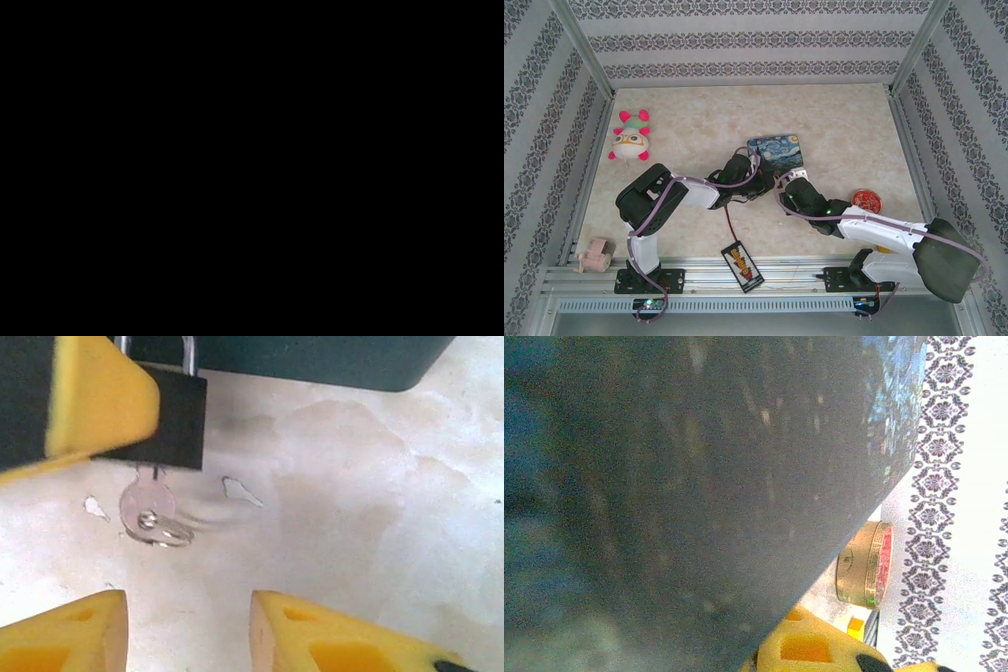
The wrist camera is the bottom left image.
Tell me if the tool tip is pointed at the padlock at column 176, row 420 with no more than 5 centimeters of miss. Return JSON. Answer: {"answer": true}
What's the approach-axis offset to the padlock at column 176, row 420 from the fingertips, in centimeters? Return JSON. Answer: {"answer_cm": 5.1}
